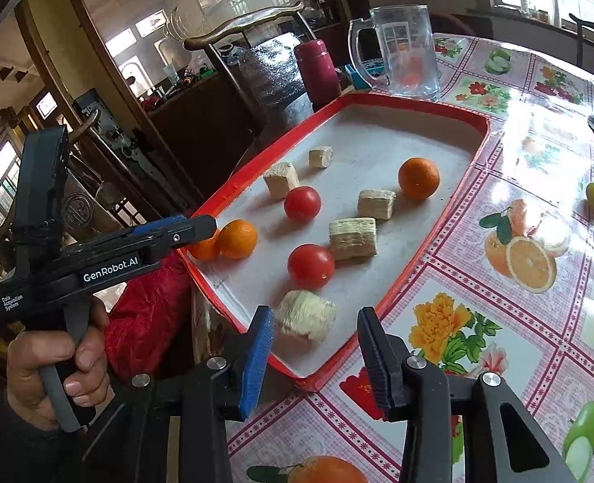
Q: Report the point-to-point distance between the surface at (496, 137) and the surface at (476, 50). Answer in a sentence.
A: Taking depth into account, the surface at (496, 137) and the surface at (476, 50) are 27.2 cm apart.
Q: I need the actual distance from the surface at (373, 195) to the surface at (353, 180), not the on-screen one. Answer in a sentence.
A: The segment joining the surface at (373, 195) and the surface at (353, 180) has a length of 5.9 cm.
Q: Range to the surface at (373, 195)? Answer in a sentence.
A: Looking through the camera, the surface at (373, 195) is about 19.3 cm away.
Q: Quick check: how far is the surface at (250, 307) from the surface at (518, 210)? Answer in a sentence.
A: Going straight from the surface at (250, 307) to the surface at (518, 210) covers 23.7 cm.
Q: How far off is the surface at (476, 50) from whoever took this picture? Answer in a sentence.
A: From where the picture was taken, the surface at (476, 50) is about 30.1 cm away.
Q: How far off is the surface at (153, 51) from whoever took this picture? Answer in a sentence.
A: Looking through the camera, the surface at (153, 51) is about 323.3 cm away.
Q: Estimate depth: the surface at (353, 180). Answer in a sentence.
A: The image puts the surface at (353, 180) at a depth of 24.7 cm.
